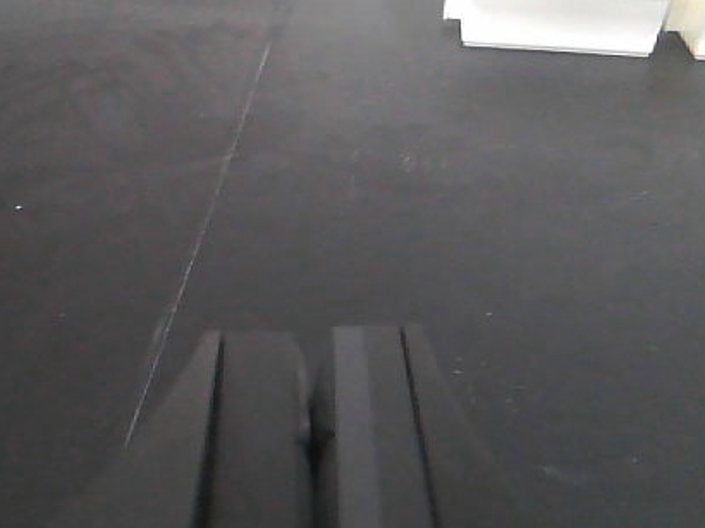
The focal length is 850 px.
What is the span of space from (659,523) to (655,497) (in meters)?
0.010

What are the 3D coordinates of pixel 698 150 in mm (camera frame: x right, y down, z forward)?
(196, -65, 491)

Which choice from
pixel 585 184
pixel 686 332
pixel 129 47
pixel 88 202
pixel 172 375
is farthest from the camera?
pixel 129 47

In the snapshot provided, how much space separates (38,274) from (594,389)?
0.235 metres

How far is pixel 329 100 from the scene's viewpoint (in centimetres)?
51.4

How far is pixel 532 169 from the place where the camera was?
0.464 metres

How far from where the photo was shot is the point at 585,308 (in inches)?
14.76

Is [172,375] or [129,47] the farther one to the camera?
[129,47]

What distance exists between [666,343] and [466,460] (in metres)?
0.299

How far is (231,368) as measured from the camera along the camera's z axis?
0.102m

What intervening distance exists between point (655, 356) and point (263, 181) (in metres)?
0.202

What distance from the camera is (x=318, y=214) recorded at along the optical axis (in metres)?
0.418

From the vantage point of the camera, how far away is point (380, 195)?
43.4 centimetres

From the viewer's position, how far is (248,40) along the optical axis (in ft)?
1.910

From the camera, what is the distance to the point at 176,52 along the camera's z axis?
0.560m

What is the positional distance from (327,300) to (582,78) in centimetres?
28.7

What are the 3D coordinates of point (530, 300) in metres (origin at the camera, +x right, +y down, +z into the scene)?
(0.077, 0.015, 0.378)

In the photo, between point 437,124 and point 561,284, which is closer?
point 561,284

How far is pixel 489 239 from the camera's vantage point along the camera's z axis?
41.0 cm

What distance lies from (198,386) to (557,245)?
333 millimetres

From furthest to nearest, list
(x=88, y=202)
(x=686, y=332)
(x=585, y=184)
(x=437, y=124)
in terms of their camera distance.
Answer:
1. (x=437, y=124)
2. (x=585, y=184)
3. (x=88, y=202)
4. (x=686, y=332)

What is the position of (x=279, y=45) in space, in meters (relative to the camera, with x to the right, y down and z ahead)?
(-0.050, -0.152, 0.579)
